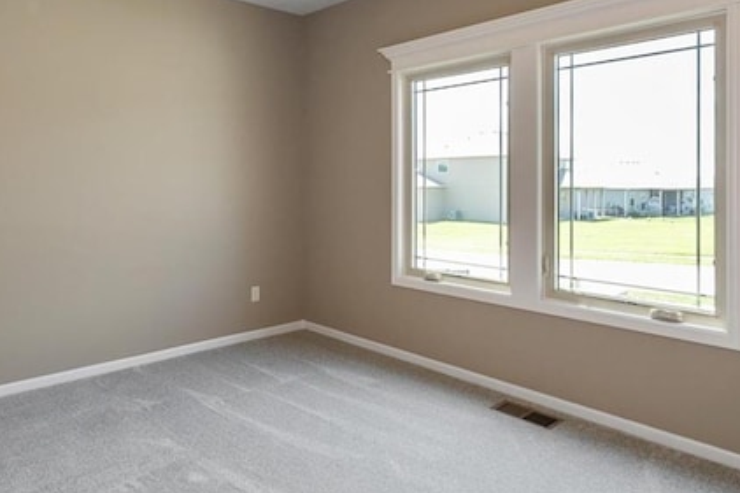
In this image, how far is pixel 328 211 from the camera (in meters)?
4.75

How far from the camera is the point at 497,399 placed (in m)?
3.59

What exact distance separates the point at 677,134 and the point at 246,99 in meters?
2.93

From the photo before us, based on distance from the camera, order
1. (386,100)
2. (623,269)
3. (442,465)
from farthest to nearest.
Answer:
(386,100) > (623,269) > (442,465)

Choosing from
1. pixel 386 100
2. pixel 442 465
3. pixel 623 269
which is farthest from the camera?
pixel 386 100

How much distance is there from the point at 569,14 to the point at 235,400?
2873 mm

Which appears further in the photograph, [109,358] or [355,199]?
[355,199]

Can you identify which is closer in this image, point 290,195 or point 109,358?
point 109,358

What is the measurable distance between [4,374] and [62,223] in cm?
96

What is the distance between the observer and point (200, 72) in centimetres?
410

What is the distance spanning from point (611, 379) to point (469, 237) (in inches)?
46.7

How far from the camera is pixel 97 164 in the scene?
358 cm

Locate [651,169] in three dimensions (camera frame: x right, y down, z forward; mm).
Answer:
(1427, -408, 3128)

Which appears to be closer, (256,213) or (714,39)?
(714,39)

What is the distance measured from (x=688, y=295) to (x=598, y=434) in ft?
2.72

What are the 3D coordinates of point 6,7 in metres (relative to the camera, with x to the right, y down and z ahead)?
(-2.17, -1.42, 3.10)

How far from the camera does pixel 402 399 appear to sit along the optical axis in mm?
3531

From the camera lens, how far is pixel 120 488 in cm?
241

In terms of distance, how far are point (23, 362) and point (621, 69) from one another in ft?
12.6

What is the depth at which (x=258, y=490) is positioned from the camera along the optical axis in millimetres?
2472

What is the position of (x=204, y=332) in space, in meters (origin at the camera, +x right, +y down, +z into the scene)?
(-1.27, 0.65, 4.30)

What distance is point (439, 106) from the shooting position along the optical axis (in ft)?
13.2

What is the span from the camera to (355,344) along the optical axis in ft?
15.0
